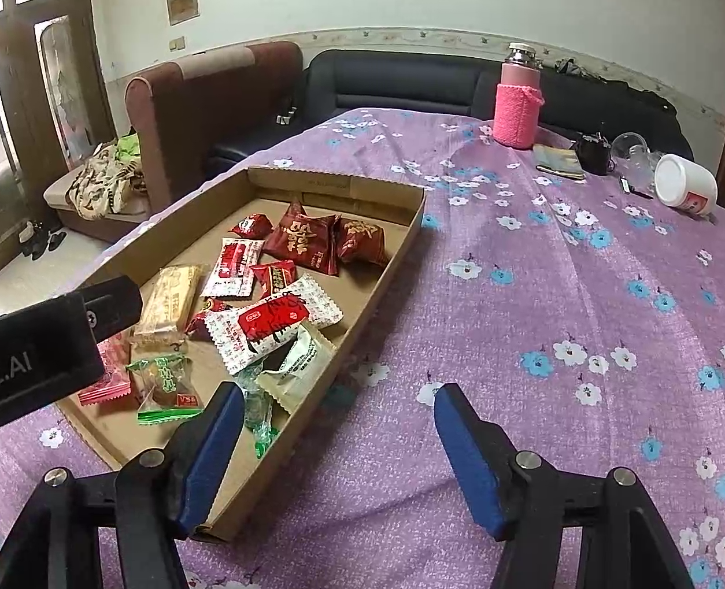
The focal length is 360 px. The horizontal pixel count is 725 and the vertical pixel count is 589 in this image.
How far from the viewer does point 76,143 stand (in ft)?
6.855

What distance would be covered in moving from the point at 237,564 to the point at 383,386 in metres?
0.125

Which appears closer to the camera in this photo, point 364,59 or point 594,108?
point 594,108

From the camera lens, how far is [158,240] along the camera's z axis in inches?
10.93

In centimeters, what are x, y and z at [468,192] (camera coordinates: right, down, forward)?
(12.2, -11.6, 38.3)

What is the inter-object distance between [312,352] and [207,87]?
1404 millimetres

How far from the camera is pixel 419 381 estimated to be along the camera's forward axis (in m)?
0.202

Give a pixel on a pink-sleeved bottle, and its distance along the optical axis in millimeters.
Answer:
(517, 104), 480 millimeters

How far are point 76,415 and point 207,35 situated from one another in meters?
2.474

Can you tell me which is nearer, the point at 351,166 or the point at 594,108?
the point at 351,166

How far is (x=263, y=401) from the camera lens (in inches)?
6.75

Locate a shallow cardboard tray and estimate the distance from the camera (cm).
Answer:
(390, 266), 22.9 cm

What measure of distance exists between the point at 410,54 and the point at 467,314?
1.566m

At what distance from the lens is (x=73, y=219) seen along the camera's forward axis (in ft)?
5.802

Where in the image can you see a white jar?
[685,182]

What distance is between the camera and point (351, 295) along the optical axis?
10.06 inches

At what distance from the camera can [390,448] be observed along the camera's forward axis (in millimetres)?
170

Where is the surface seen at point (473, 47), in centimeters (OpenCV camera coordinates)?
(53.7, -114.2, 130.2)

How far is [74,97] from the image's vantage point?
1.882 m

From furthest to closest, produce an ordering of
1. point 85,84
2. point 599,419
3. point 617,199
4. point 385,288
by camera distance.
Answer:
1. point 85,84
2. point 617,199
3. point 385,288
4. point 599,419
